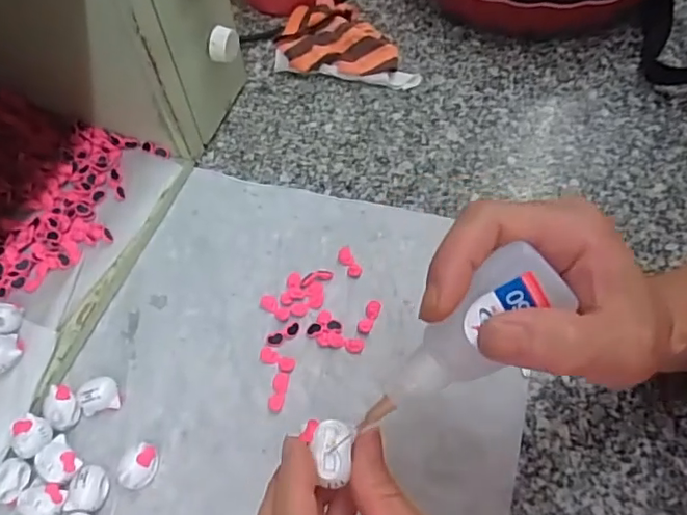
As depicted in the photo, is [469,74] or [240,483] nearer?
[240,483]

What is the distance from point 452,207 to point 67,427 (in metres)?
0.306

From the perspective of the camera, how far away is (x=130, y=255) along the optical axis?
1.377ft

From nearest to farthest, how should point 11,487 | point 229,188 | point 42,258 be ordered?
point 11,487 < point 42,258 < point 229,188

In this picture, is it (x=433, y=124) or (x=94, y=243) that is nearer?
(x=94, y=243)

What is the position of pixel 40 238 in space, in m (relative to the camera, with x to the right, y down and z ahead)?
(-0.223, -0.014, 0.410)

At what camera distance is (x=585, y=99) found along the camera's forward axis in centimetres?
49.8

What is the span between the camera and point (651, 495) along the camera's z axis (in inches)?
13.31

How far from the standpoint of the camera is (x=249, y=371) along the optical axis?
1.239 ft

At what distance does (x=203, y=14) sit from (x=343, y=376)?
0.276 meters

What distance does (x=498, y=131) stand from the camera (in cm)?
48.2

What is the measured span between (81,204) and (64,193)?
0.077 feet

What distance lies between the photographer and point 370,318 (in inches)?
15.55

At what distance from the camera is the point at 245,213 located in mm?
441

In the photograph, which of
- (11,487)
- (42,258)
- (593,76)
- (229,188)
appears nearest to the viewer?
(11,487)

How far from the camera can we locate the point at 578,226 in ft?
0.709

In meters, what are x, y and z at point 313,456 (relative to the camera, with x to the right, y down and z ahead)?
(-0.012, 0.077, 0.227)

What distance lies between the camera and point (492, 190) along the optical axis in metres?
0.452

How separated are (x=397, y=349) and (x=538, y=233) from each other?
0.611ft

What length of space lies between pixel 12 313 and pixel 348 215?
24.4 centimetres

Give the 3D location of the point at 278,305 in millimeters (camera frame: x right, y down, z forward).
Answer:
(-46, 33, 401)

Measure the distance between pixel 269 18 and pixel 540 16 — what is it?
0.812ft
